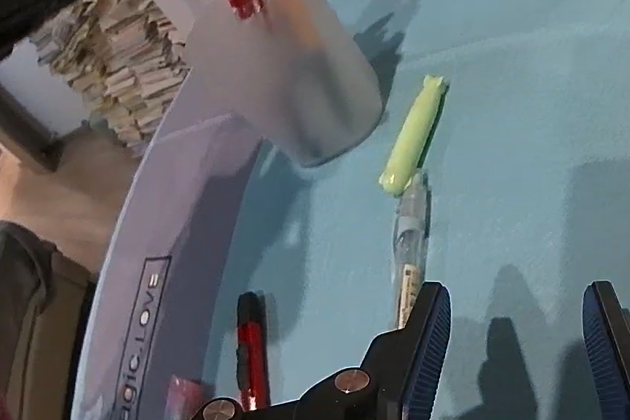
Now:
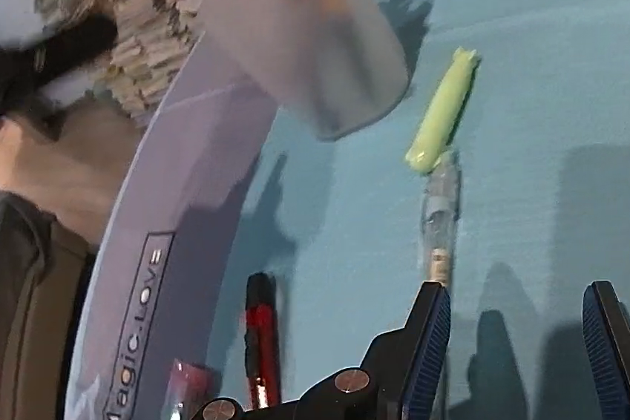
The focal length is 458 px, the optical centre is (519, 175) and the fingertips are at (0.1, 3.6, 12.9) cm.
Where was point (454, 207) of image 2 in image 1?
[423, 225]
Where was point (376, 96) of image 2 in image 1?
[353, 124]
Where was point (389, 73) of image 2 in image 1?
[364, 101]
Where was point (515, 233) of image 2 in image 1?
[481, 249]
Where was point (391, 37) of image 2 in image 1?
[365, 67]
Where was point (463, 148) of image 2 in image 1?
[432, 170]
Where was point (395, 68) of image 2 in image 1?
[370, 97]
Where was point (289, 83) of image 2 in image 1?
[270, 115]
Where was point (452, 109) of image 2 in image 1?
[421, 133]
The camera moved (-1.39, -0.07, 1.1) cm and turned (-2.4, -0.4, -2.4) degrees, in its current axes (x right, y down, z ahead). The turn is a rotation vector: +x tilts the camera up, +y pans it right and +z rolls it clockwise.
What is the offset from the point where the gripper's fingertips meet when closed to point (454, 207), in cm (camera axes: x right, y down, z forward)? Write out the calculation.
Same point in image 1: (423, 225)
Lens distortion: small
Corrected for the turn = (423, 225) rotated by (2.4, 0.4, 2.4) degrees = (425, 202)
Parallax in x = 425 - 454 = -29 px
Pixels from centre = 425 - 519 = -94 px
Depth = (focal length × move right - pixels from centre × move ahead) / parallax = (458 × (-1.39) - (-94) × 1.1) / (-29) = (-636.62 - (-103.4)) / (-29) = -533.22 / (-29) = 18.4 cm
Right of the camera = (x - centre x) × depth / focal length = (454 - 519) × 18.4 / 458 = -2.6 cm
Down from the camera = (y - centre y) × depth / focal length = (207 - 175) × 18.4 / 458 = 1.3 cm
Offset = (right, down, depth) - fingertips = (-2.6, 1.3, 18.4) - (0.1, 3.6, 12.9) = (-2.7, -2.3, 5.5) cm
Would closing now pinch that exact spot? no
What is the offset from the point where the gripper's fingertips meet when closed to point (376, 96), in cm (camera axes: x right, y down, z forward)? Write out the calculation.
Same point in image 1: (353, 124)
Lens distortion: too large to triangulate
Estimated depth ≈ 21.3 cm
Right of the camera ≈ -6.9 cm
Down from the camera ≈ -3.8 cm
Offset = (right, down, depth) - fingertips = (-6.9, -3.8, 21.3) - (0.1, 3.6, 12.9) = (-7.0, -7.4, 8.4) cm
Would closing now pinch that exact spot? no
